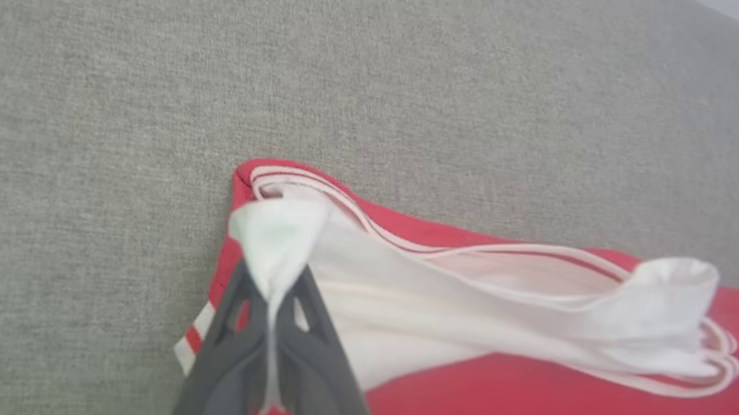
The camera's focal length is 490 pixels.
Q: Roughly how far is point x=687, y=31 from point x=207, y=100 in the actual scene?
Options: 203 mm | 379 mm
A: 379 mm
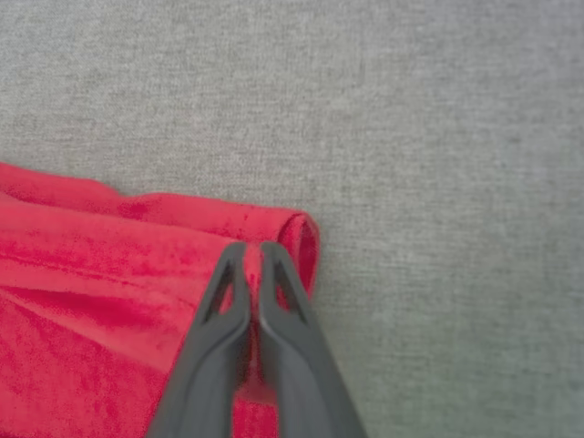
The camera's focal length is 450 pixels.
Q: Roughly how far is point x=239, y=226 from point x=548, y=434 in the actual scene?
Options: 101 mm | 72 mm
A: 101 mm
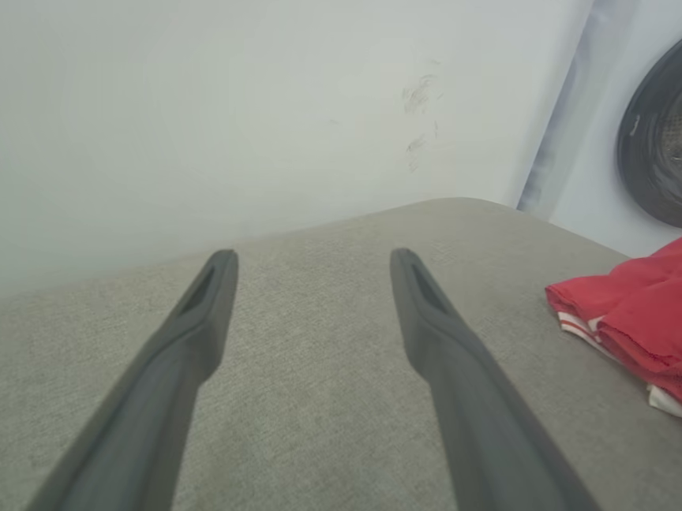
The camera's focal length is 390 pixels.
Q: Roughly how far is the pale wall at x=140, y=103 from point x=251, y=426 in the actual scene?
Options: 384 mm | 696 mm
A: 384 mm
